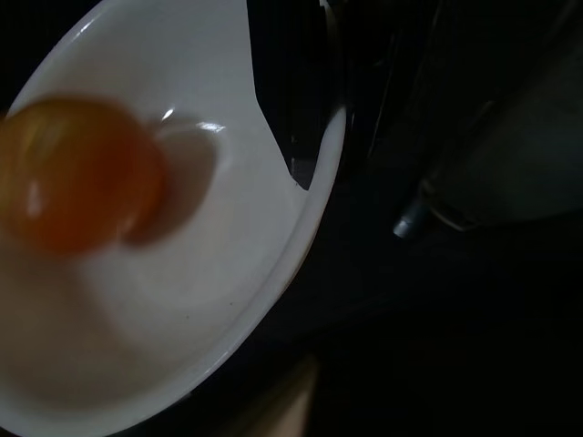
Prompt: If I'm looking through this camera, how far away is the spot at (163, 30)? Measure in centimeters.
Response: 14 centimeters

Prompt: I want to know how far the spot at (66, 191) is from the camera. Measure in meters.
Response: 0.12 meters

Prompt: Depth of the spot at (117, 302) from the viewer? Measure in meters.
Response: 0.14 meters

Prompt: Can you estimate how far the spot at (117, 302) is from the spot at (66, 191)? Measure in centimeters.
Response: 5 centimeters

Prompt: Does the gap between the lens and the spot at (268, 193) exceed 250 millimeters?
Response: no

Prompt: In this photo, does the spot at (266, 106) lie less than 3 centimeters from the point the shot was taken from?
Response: no

